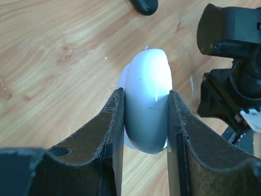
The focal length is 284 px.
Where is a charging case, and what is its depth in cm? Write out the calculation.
Location: (148, 79)
Opposite edges: (141, 52), (153, 154)
Size in pixels = sqrt((153 - 141)^2 + (154 - 52)^2) = 103 px
Actual size: about 5.0 cm
Depth = focal length * actual size / size in pixels = 284 * 5.0 / 103 = 13.8 cm
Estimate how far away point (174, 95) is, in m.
0.140
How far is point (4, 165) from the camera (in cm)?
3.2
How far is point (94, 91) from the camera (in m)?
0.389
